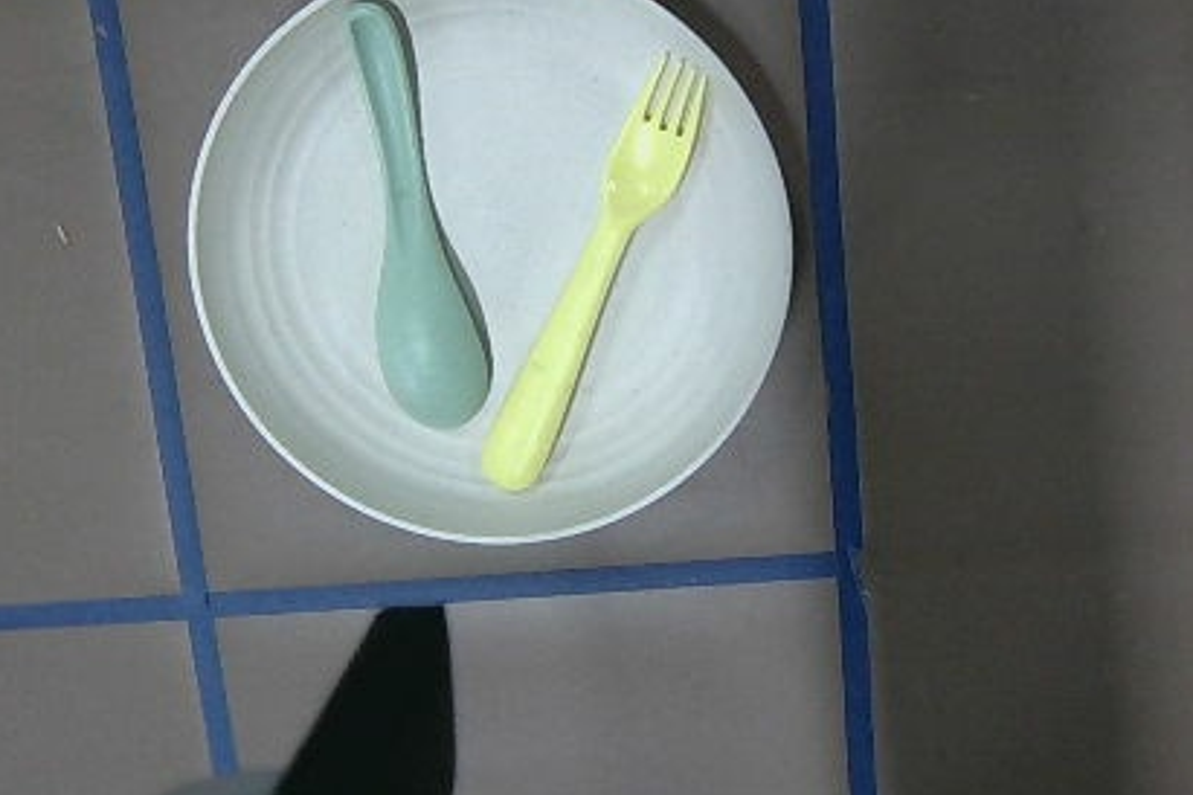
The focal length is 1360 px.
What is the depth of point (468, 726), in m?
0.511
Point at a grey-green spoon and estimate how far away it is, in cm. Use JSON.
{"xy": [433, 346], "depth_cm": 46.9}
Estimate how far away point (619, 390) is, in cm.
48.4
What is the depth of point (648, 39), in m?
0.454
